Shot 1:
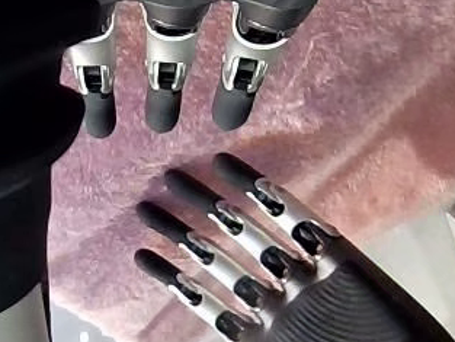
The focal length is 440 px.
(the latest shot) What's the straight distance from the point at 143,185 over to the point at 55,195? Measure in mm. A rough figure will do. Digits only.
53
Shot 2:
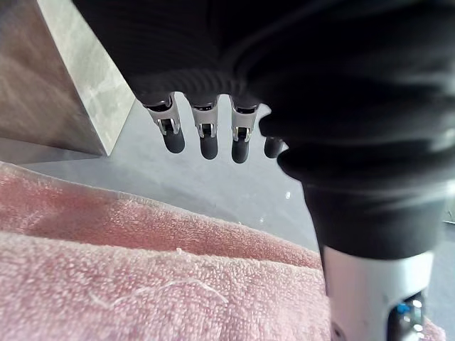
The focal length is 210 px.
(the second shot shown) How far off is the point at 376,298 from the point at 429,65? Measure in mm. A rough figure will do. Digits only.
51
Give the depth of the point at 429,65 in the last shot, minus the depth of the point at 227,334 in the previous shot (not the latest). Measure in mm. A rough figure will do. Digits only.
-229
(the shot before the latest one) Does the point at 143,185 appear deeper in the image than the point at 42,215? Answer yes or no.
yes
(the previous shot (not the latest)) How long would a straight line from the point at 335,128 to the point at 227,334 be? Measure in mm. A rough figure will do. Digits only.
143
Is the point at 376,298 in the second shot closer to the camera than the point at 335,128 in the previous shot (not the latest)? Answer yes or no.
yes
